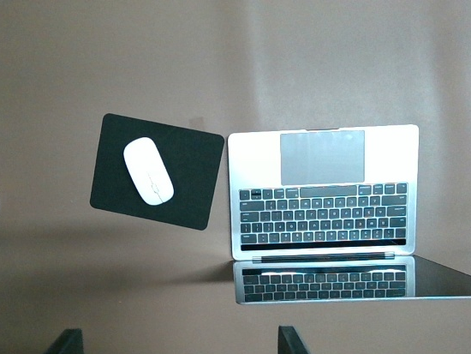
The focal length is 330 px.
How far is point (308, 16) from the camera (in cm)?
51.6
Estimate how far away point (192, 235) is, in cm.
56.7
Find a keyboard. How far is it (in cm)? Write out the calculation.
Position in the image: (351, 214)
Endpoints: (239, 219), (406, 213)
Apparent size = sqrt((406 - 239)^2 + (219 - 213)^2) = 167 px
Physical size: about 27.1 cm
Distance = focal length * physical size / apparent size = 330 * 27.1 / 167 = 53.6 cm
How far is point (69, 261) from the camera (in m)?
0.587
